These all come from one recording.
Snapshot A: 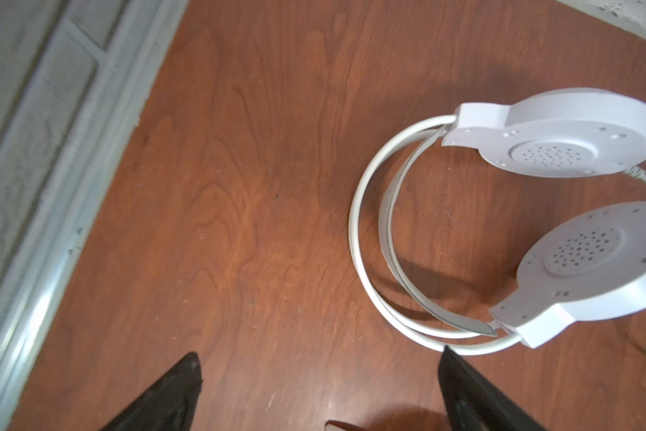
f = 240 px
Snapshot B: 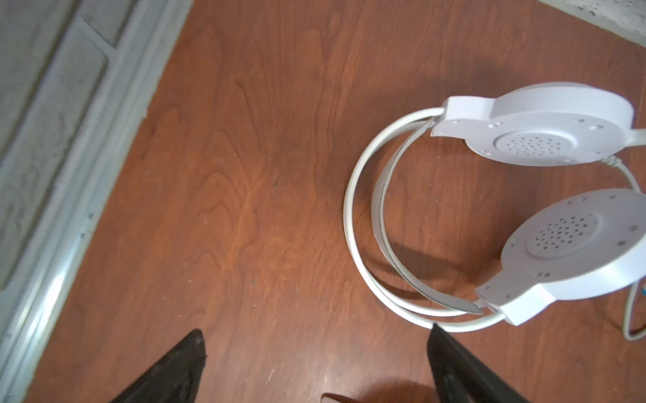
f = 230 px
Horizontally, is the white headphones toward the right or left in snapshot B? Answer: Right
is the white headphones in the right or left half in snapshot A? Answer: Right
